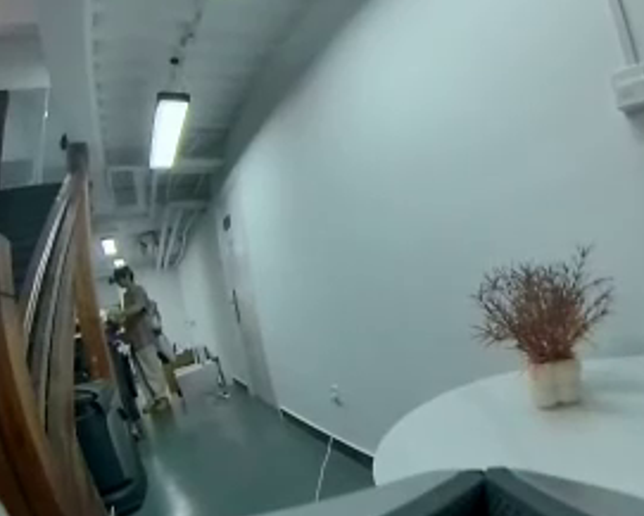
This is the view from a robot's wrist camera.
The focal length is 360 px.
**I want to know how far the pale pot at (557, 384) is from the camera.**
0.46 metres.

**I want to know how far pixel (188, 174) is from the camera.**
4.28 metres.

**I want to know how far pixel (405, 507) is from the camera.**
0.08 metres.

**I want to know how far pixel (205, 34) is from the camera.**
2.21 metres.

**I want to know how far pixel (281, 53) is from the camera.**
2.32 metres.

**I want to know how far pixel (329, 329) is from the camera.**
1.98 metres.

